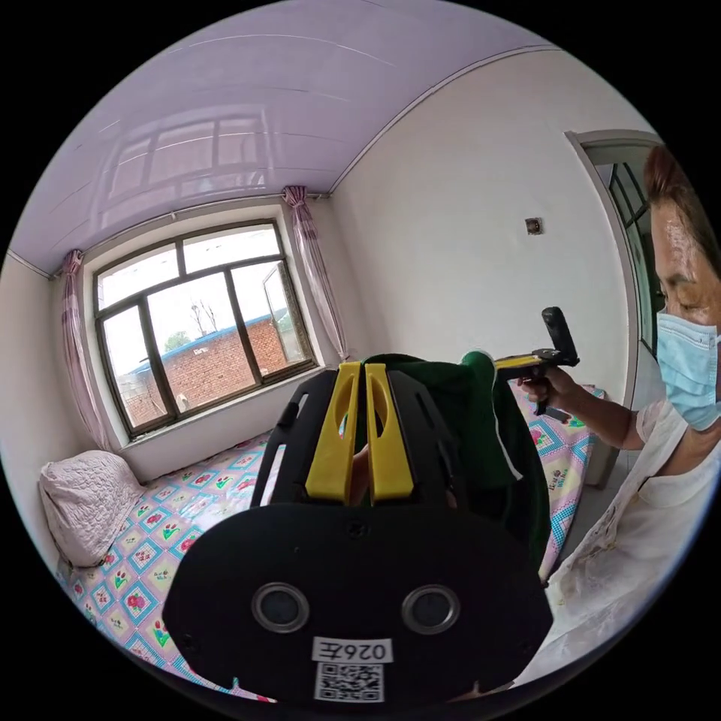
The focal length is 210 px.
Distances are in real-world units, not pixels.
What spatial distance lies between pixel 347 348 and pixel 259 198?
253.6 cm

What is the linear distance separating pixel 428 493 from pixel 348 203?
10.941 ft

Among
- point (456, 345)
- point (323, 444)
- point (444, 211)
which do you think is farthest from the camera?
point (456, 345)

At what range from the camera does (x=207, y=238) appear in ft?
6.737

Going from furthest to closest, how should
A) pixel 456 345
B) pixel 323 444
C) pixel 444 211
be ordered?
1. pixel 456 345
2. pixel 444 211
3. pixel 323 444

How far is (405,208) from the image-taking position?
1873mm

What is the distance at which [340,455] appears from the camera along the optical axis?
74 millimetres

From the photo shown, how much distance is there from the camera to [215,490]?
1.490 meters

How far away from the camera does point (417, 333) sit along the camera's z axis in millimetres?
2563

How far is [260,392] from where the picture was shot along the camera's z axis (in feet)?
8.256

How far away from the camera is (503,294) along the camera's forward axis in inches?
61.21

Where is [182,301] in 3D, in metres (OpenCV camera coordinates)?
(-2.357, -0.841, 1.994)

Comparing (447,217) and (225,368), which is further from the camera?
(225,368)

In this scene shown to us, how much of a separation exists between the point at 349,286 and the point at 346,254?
0.500m

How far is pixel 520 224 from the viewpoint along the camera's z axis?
1.159 metres

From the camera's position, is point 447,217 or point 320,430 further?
point 447,217

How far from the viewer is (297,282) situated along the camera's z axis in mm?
2776

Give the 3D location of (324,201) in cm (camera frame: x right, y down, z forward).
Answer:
(-65.0, -253.8, 259.8)

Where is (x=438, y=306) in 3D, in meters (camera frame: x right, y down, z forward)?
(0.789, -0.659, 2.154)

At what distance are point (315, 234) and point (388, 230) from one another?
1021mm

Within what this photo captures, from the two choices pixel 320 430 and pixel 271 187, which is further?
pixel 271 187

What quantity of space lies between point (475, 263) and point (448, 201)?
0.652 m

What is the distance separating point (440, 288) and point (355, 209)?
1.648 metres
